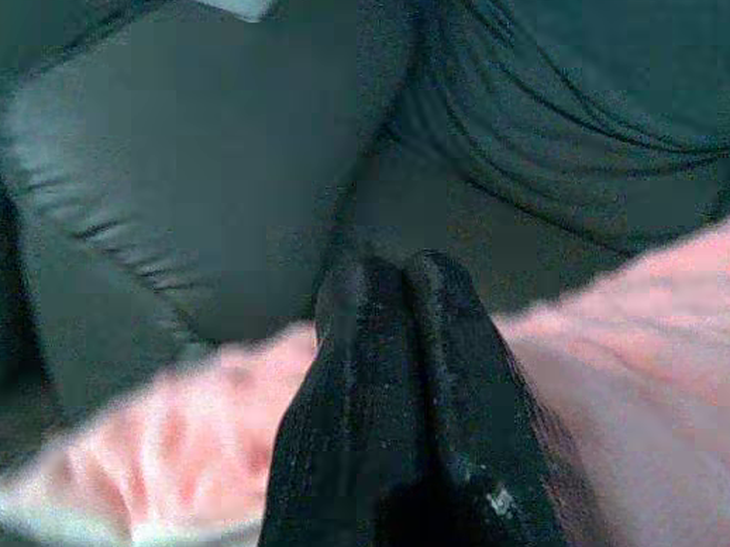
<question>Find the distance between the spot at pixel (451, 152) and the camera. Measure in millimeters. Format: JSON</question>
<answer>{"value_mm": 752}</answer>
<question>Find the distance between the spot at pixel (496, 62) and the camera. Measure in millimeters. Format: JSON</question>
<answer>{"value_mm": 713}</answer>
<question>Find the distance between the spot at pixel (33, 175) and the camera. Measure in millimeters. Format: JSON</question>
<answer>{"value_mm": 350}</answer>
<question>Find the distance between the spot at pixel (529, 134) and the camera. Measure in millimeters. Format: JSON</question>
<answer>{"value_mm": 736}</answer>
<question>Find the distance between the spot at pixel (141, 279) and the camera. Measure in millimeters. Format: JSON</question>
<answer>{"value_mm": 357}</answer>
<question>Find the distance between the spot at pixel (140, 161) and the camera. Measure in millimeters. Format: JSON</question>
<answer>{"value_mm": 365}</answer>
